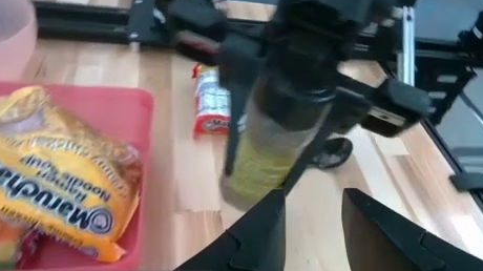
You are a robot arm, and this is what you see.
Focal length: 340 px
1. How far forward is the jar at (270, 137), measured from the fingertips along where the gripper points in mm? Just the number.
79
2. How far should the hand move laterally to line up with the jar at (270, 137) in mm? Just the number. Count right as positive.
-20
